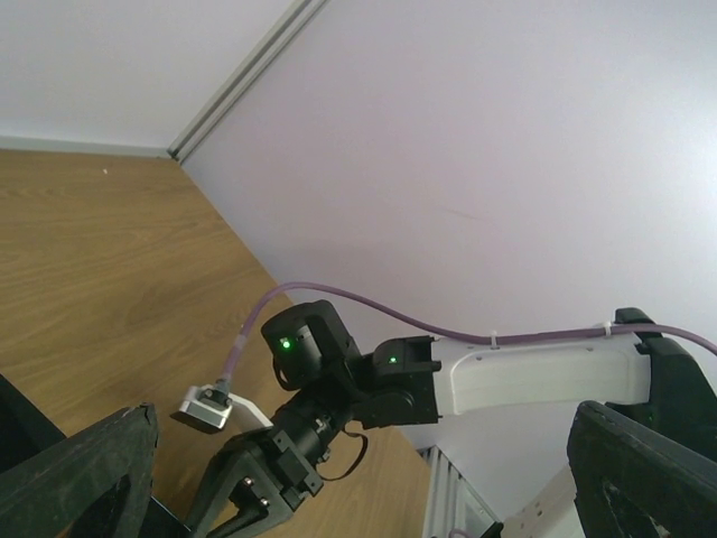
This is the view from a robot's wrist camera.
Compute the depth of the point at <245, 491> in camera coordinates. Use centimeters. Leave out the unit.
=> 34.6
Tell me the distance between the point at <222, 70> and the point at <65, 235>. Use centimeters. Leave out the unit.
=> 38.8
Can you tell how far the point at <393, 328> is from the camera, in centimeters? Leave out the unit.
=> 78.3
